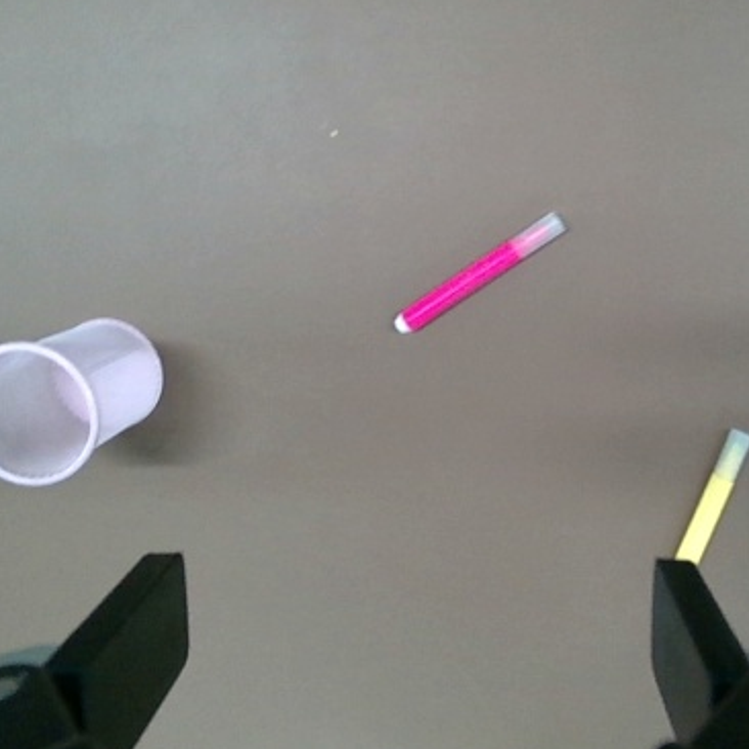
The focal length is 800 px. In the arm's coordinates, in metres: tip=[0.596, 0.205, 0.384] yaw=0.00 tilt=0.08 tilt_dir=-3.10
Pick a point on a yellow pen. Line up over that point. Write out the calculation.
Yellow pen: at (711, 494)
Where the gripper would land: (501, 306)
Gap right in the image: about 0.147 m
Gap up in the image: about -0.133 m
Image right, in the arm's axes = (cos(yaw), sin(yaw)) = (cos(0.00), sin(0.00)) = (1.000, 0.000)
Image up, in the arm's axes = (-sin(yaw), cos(yaw)) = (0.000, 1.000)
Move = gap right * image right + gap up * image up = 0.147 * (1.000, 0.000) + (-0.133) * (0.000, 1.000) = (0.147, -0.133) m
New position = tip + move = (0.596, 0.205) + (0.147, -0.133) = (0.743, 0.072) m
Length of the move = sqrt(0.147^2 + (-0.133)^2) = 0.198 m
Lined up before moving (within 0.02 m)? 0.198 >= 0.02, so no
